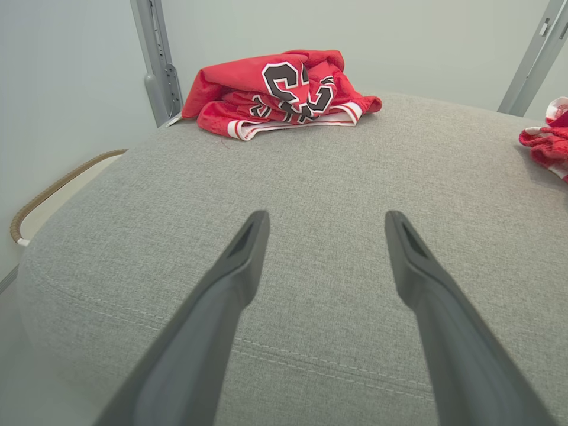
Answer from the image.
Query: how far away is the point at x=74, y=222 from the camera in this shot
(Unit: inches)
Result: 10.6 in
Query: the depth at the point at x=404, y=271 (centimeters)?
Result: 8.0 cm
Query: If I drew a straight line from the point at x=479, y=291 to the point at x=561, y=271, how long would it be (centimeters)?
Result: 8.1 cm
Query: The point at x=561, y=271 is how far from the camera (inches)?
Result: 8.3 in
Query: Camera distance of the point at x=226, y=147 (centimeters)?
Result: 33.3 cm
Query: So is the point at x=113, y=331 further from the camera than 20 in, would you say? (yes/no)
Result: No
